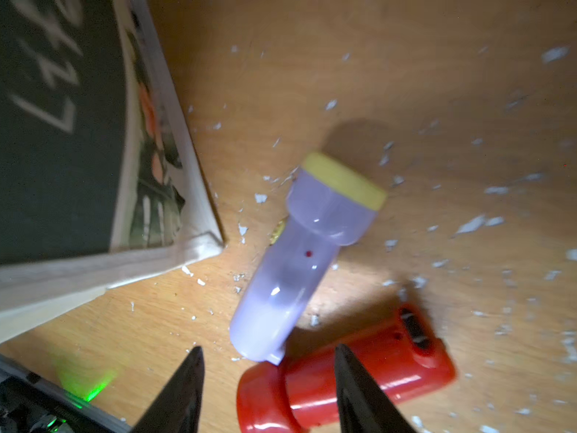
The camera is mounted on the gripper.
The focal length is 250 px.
Input: Which gripper side, left or right, should face the red flashlight near (x=393, y=360) for a sideways push, as the camera sees it?
Output: Right.
Input: Which way do you tap the red flashlight near (x=393, y=360), left or right in this view, to open the gap between it and the lilac flashlight near (x=303, y=259)?
Output: Right.
